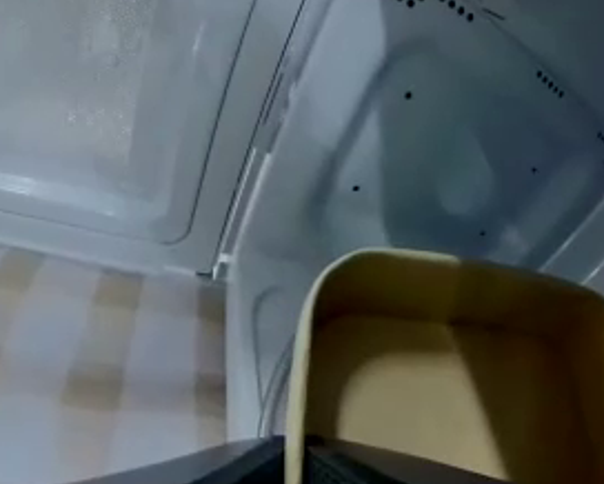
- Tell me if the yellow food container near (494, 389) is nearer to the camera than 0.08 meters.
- No
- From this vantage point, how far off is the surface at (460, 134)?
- About 17.5 centimeters
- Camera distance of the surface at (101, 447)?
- About 13.8 centimeters
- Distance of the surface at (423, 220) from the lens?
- About 21.6 centimeters
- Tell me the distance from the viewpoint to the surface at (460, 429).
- About 12.4 centimeters
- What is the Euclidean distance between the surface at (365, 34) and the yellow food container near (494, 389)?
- About 16.9 centimeters
